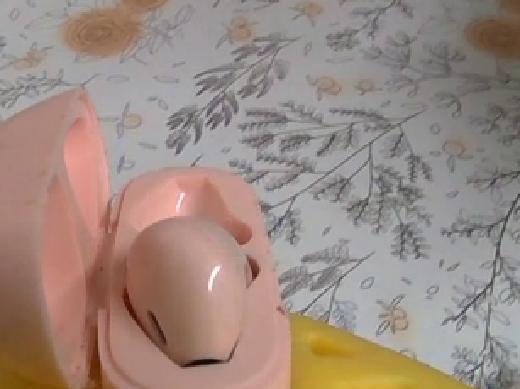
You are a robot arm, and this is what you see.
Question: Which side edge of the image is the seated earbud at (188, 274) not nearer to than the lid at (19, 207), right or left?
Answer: Left

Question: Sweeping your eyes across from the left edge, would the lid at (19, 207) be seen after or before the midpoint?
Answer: Before

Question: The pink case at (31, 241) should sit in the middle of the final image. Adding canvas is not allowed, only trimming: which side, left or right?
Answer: Right

